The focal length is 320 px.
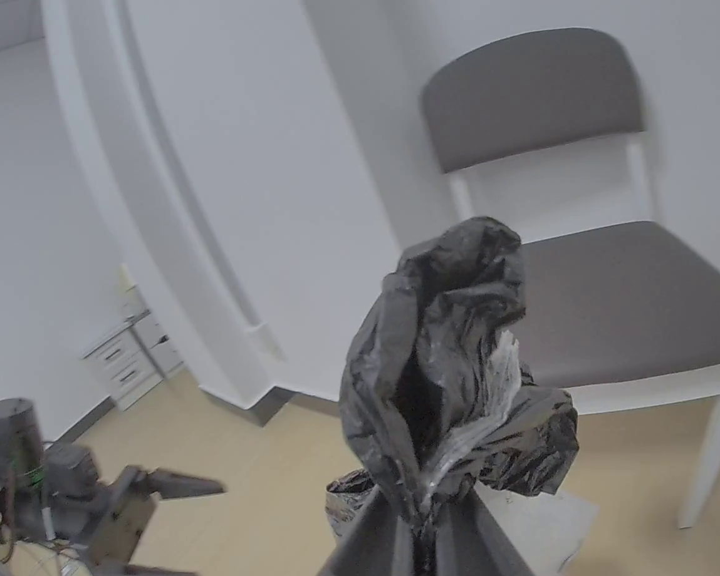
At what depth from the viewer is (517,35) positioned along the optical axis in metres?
0.43

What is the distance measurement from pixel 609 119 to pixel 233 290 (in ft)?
3.38

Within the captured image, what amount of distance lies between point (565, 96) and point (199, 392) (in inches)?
76.21

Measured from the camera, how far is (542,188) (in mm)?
590

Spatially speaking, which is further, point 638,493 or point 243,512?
point 243,512

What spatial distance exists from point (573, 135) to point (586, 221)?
0.21 meters

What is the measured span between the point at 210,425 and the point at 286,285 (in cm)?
89.6

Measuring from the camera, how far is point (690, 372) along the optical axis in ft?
0.70

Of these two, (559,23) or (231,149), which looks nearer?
(559,23)

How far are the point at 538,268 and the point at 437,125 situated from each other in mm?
317

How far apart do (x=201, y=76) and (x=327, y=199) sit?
449 mm

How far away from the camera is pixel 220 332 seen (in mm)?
1094

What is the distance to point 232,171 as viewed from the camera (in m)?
0.73

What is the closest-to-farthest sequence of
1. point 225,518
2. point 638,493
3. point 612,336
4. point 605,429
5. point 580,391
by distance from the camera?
1. point 612,336
2. point 580,391
3. point 638,493
4. point 605,429
5. point 225,518

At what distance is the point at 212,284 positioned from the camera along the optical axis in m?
1.08

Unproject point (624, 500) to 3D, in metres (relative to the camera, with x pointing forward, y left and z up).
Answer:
(0.396, -0.469, -0.397)

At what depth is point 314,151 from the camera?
21.71 inches

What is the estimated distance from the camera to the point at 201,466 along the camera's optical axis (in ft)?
3.47

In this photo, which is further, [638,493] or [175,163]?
[175,163]

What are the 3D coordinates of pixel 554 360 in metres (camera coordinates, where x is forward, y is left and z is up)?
(0.265, -0.182, -0.069)

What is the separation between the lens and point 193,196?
900 mm

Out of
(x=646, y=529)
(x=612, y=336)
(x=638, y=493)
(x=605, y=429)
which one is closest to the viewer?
(x=612, y=336)

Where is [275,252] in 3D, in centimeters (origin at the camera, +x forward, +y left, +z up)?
(77.5, 20.3, 8.4)
